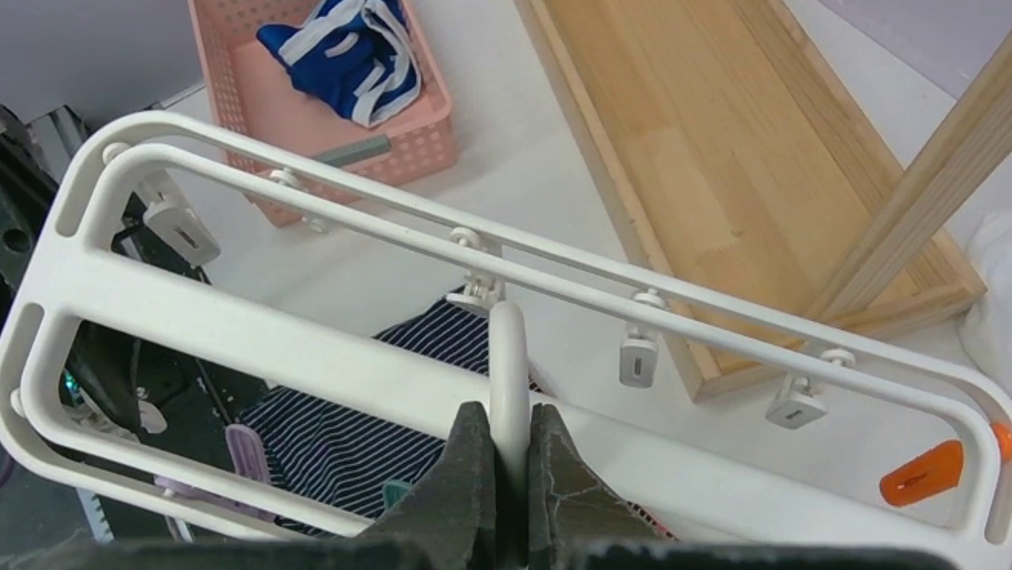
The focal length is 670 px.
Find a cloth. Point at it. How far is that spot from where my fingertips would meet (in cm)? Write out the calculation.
Where the fingertips would meet: pixel (514, 415), depth ≈ 15.0 cm
Cloth: pixel (346, 57), depth ≈ 66.6 cm
Forward = object depth - fingertip depth = 66.6 - 15.0 = 51.6 cm
Right of the fingertips ≈ -17.5 cm
Down from the fingertips ≈ -30.1 cm
Straight-line distance = sqrt(forward^2 + right^2 + down^2) = sqrt(51.6^2 + (-17.5)^2 + (-30.1)^2) = 62.2 cm
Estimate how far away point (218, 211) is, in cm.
66.6
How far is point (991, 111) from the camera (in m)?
0.309
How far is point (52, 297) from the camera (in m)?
0.229
